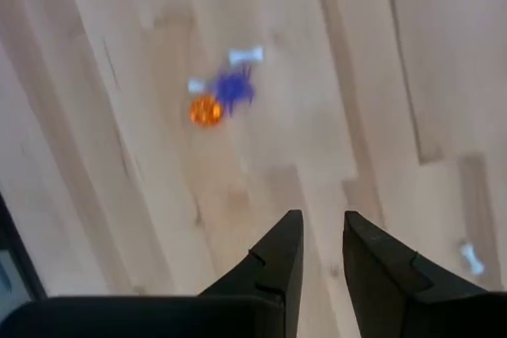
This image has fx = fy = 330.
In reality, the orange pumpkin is 2.5 cm wide.
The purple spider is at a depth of 23.5 cm.
